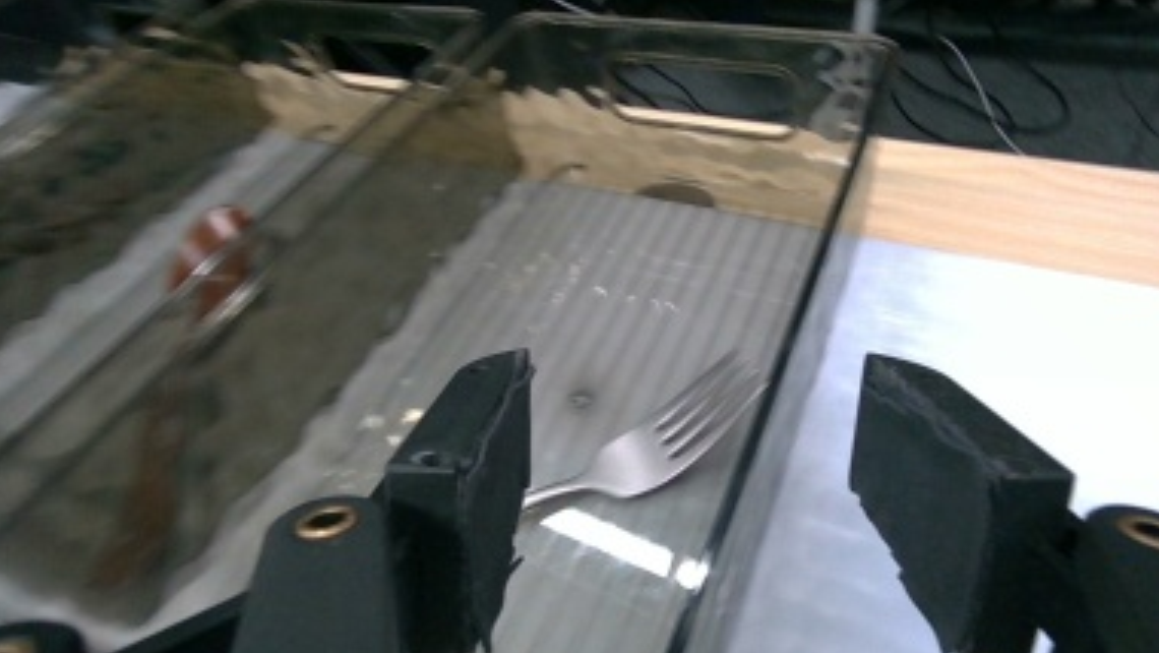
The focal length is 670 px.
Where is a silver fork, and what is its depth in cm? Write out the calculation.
Position in the image: (663, 443)
Edges: (635, 427), (672, 480)
Apparent size = sqrt((672 - 635)^2 + (480 - 427)^2) = 65 px
Physical size: about 2.2 cm
Distance from the camera = focal length * physical size / apparent size = 670 * 2.2 / 65 = 22.7 cm
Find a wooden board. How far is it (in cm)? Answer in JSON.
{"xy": [1084, 215], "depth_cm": 26.8}
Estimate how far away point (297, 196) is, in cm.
21.7
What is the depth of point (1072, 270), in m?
0.250
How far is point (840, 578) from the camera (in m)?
0.188
